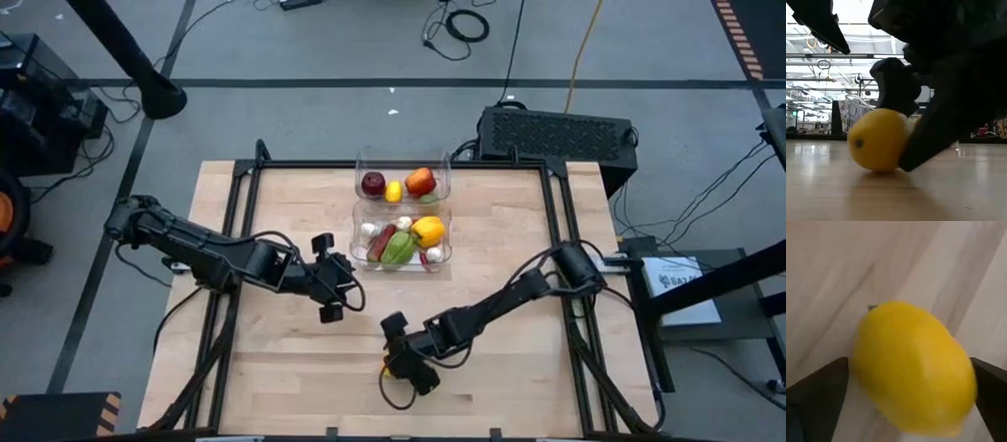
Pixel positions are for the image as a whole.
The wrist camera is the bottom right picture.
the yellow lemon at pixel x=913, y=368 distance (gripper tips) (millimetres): 32
